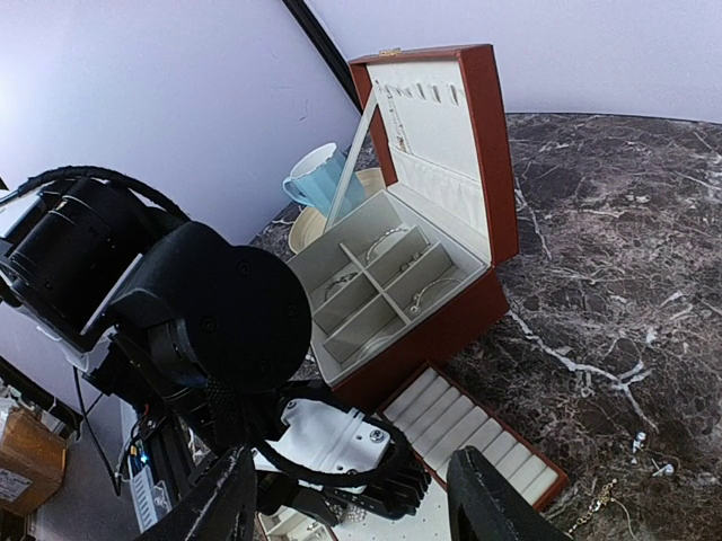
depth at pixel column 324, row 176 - 0.524 m.
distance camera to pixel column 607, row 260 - 0.303 m.
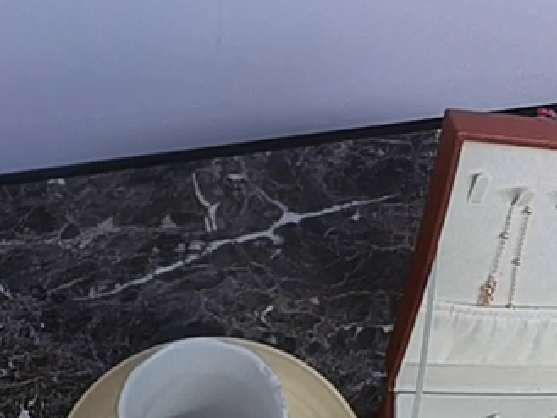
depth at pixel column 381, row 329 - 0.435 m.
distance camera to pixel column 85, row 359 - 0.402 m.
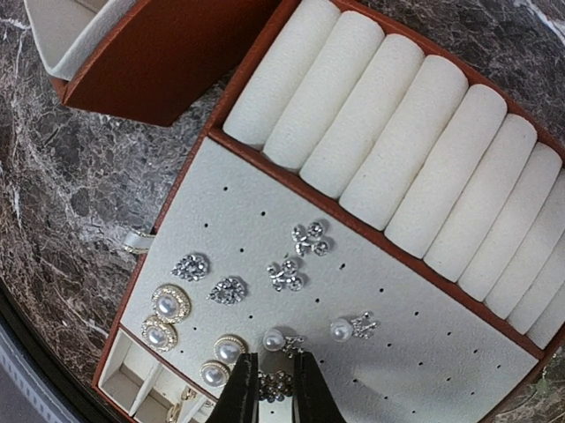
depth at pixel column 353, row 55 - 0.081 m.
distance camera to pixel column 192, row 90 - 0.108 m.
